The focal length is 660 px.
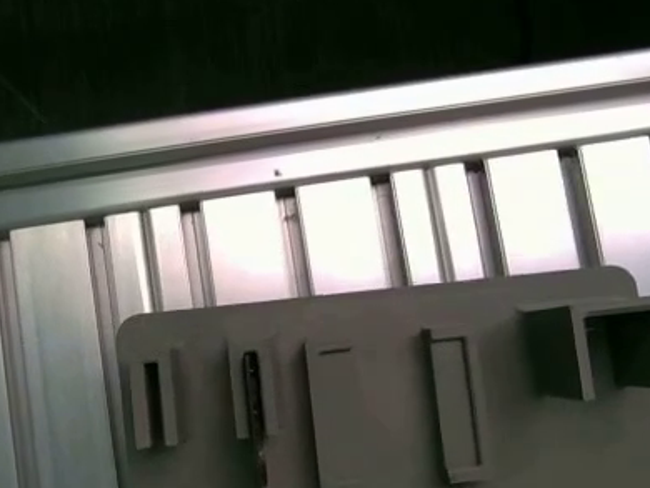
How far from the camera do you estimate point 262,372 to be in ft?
0.764

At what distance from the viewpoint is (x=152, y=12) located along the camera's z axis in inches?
42.37

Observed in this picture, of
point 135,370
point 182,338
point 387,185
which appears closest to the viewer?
point 135,370

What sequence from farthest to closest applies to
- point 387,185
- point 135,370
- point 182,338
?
point 387,185 > point 182,338 > point 135,370

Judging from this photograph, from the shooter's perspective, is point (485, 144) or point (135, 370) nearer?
point (135, 370)

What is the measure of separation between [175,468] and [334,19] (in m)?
0.978

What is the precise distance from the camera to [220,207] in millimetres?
268

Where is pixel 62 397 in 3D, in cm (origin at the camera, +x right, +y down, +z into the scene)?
(-10.4, 6.1, 24.8)

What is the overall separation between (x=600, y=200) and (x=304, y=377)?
143 mm

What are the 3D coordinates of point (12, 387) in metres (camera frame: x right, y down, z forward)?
(-0.124, 0.057, 0.247)

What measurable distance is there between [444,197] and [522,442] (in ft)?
0.334

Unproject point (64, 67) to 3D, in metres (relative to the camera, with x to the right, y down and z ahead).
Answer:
(-0.421, -0.285, 1.045)

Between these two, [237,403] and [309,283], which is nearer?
[237,403]

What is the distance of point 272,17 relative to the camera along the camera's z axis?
3.601 feet

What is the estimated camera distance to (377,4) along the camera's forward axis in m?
1.121

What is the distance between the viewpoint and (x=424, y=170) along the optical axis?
0.281 m

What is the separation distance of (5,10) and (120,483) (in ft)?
3.391

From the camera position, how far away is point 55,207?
0.260 metres

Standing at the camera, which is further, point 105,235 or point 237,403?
point 105,235

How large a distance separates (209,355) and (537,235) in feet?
0.466

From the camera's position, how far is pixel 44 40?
3.441 feet

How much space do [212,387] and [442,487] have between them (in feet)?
0.318

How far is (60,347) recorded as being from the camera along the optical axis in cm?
25.1
